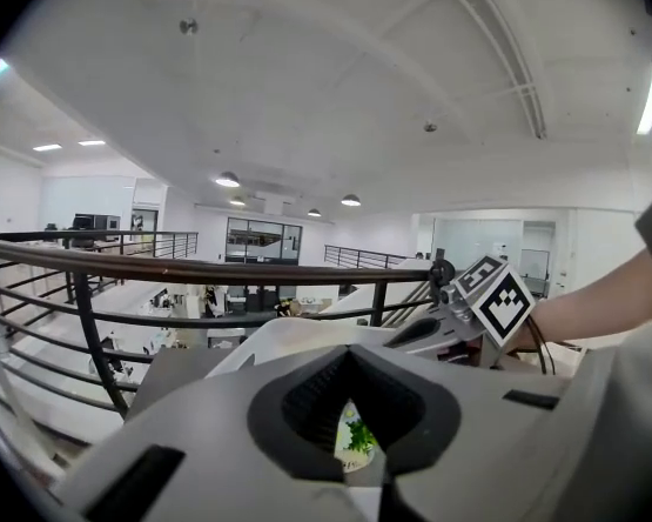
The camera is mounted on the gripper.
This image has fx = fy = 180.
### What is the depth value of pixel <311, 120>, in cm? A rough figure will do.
~285 cm.

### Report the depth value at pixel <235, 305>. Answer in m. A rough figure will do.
~7.06 m.

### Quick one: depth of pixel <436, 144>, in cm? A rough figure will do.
~293 cm.

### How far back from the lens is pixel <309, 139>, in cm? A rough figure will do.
~340 cm.

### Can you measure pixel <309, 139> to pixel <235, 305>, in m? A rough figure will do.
~6.72 m.

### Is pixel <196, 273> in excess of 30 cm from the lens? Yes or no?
Yes.

